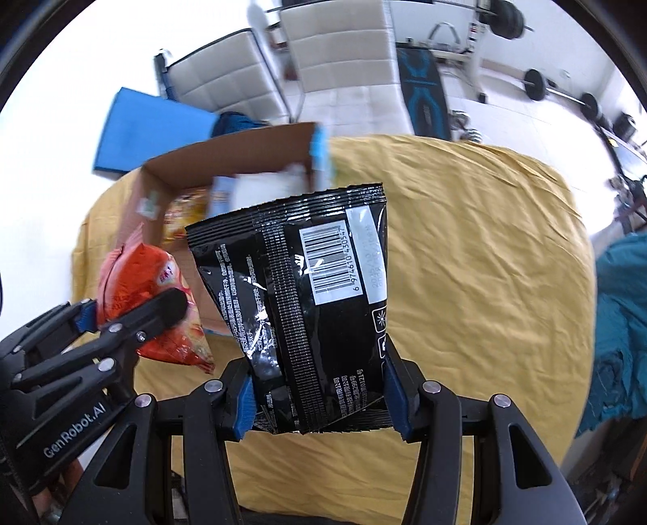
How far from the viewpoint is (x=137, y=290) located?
0.374 ft

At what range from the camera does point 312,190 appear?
0.35m

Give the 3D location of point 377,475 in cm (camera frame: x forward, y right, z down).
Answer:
(26.1, 8.1, 28.5)

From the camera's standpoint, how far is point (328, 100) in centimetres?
80.8

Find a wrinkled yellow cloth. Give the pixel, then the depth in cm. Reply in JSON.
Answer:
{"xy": [465, 242], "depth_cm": 30.3}

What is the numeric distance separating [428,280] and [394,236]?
0.08 meters

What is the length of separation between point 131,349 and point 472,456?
40.3 centimetres

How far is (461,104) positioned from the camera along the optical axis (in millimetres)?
1144

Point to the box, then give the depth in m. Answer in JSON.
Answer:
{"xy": [227, 156], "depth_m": 0.331}

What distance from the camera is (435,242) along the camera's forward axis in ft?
1.03

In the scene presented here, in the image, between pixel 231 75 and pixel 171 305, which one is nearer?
pixel 171 305

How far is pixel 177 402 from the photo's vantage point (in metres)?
0.07

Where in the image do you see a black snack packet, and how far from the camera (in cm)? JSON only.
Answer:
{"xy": [299, 291], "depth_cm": 9.2}

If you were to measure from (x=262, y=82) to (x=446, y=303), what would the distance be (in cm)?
89.7

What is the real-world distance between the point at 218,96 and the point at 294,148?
740mm

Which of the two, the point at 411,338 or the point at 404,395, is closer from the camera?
the point at 404,395

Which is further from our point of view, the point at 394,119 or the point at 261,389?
the point at 394,119

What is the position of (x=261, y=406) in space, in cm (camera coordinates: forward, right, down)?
(9.5, -2.6, 5.7)

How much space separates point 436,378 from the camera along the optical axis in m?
0.27

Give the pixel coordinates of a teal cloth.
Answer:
(619, 323)

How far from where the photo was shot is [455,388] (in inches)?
10.41
